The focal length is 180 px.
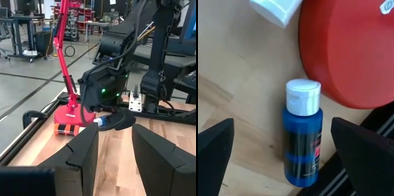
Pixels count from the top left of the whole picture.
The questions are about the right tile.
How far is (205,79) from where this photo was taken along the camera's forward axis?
0.399ft

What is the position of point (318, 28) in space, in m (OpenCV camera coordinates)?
(0.015, -0.047, 0.123)

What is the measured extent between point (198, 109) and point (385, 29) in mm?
155

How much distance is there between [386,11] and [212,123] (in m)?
0.156

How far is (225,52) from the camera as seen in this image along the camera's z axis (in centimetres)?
12.1

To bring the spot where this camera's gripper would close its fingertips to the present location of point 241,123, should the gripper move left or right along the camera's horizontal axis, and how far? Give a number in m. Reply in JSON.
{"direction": "left", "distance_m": 0.042}

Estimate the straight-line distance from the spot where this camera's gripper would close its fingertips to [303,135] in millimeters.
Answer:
41

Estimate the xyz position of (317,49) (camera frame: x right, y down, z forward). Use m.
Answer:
(0.015, -0.035, 0.129)

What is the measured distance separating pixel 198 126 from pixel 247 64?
0.064 m

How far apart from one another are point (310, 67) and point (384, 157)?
0.088m

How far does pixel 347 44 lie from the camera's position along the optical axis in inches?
5.25

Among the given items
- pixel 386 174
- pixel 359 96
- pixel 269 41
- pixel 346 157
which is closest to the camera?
pixel 386 174

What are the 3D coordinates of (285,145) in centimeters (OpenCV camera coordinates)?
(-1.0, 4.2, 15.9)

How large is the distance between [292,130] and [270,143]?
0.038 meters

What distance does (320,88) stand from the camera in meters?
0.143

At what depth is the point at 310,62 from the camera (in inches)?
5.52

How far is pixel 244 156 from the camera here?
165 millimetres

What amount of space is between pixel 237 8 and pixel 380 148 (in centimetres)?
11.4

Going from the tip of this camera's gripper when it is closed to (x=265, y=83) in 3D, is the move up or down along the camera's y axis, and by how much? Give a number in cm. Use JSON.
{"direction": "up", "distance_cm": 3.0}

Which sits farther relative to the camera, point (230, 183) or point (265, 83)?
point (230, 183)

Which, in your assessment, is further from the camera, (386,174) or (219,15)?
(219,15)

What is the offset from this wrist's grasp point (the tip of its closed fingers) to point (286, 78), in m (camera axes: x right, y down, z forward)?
(-0.003, -0.034, 0.042)

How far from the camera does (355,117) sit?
0.211m

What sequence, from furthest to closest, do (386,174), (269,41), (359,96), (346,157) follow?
(359,96)
(269,41)
(346,157)
(386,174)

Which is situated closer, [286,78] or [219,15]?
[219,15]

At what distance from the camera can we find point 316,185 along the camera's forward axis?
0.717 ft

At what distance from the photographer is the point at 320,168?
22.2 cm
